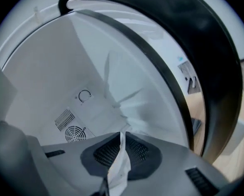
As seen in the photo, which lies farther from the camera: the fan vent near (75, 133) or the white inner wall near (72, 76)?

The fan vent is farther.

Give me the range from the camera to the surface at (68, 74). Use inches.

About 5.1 in.

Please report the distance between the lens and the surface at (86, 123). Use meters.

0.193 m from the camera.

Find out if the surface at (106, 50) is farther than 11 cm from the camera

No

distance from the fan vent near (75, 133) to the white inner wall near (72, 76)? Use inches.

7.4 in or so.

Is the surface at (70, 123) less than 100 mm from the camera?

No

